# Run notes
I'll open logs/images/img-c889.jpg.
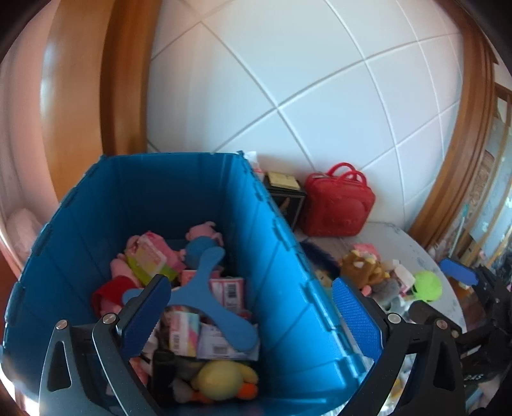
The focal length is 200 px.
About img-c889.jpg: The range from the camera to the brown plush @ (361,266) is 47 centimetres.
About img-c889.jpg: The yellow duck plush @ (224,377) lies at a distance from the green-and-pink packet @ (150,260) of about 30 centimetres.
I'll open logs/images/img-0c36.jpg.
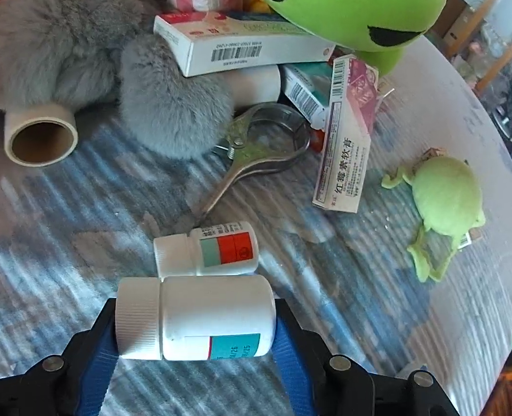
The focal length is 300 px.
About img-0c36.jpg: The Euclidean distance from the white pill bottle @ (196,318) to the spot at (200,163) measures 12 centimetres.
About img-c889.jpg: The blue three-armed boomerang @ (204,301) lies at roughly 34 centimetres from the camera.
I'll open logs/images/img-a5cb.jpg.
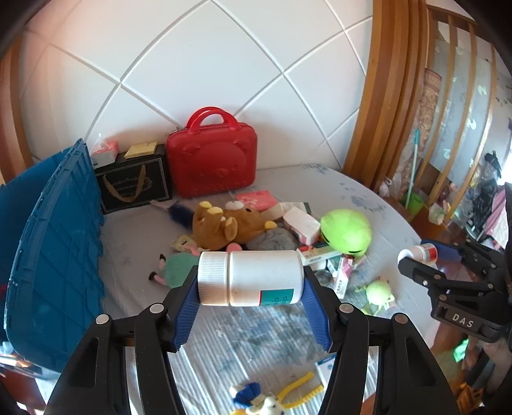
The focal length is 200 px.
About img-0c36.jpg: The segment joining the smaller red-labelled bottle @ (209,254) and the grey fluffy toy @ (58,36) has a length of 13 centimetres.
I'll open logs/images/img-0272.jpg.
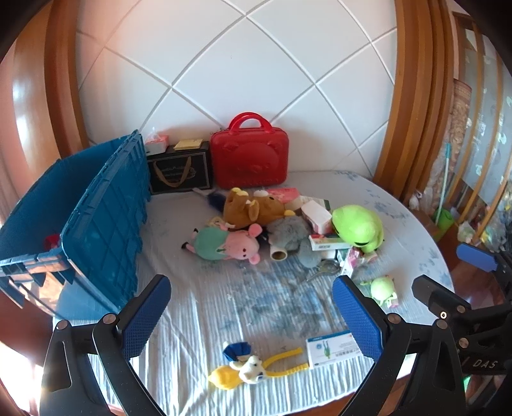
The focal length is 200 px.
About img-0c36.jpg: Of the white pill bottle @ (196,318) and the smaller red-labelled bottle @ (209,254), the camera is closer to the white pill bottle.
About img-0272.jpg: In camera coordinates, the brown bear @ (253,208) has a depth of 49 centimetres.
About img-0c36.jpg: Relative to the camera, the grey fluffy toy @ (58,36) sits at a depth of 10 centimetres.
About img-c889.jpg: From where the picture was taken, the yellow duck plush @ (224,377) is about 22 centimetres away.
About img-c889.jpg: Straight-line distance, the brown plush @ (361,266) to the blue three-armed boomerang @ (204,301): 41 centimetres.
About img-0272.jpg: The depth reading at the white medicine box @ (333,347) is 33 centimetres.
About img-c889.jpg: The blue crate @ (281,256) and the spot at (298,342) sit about 12 centimetres from each other.
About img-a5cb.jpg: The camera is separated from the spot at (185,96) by 56 centimetres.
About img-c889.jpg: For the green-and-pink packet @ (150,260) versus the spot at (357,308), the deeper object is the green-and-pink packet @ (150,260).
